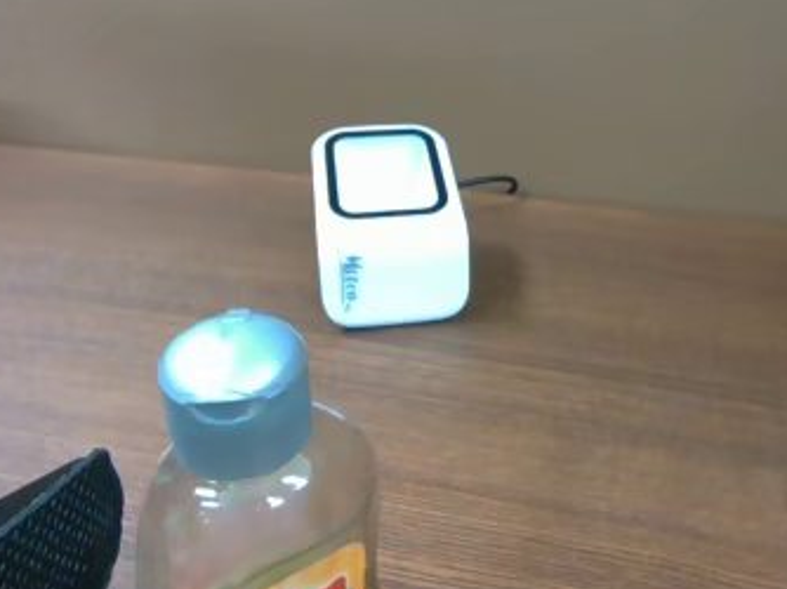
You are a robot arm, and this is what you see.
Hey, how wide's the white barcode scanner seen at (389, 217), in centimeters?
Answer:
9.0 centimeters
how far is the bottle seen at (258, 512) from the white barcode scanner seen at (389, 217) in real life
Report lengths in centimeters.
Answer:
30.3 centimeters
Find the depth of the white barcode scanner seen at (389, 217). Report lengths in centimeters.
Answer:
46.4 centimeters
